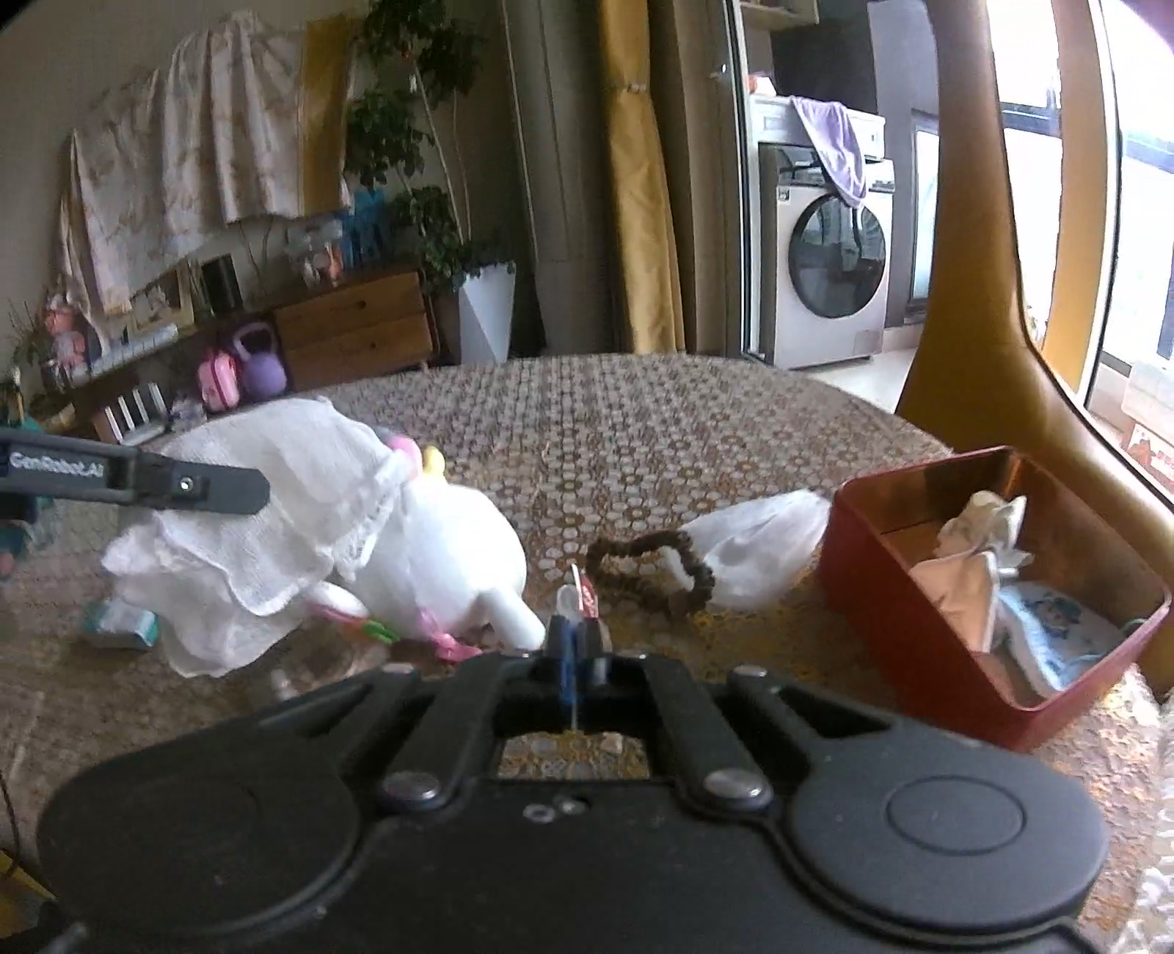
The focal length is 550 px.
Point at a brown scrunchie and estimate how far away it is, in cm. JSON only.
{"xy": [687, 601], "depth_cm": 30.2}
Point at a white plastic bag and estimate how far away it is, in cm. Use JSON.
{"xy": [756, 544], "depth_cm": 32.4}
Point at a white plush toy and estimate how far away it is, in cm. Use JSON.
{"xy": [446, 568], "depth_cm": 25.5}
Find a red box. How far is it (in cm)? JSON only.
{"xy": [992, 704], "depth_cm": 16.5}
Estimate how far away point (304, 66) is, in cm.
124.7
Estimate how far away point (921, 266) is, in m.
1.831
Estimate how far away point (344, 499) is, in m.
0.202
